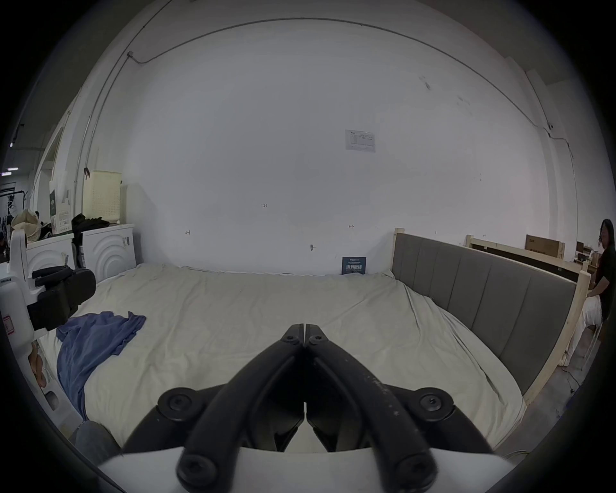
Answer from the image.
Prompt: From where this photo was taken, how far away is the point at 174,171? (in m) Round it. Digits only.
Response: 1.14

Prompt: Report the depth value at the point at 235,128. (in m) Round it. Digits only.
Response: 1.10

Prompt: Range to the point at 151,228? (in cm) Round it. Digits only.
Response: 122

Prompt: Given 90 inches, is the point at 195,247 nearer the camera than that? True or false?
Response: true

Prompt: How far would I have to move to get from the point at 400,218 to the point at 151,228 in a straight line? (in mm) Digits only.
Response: 2077

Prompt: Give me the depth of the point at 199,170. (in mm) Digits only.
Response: 1152

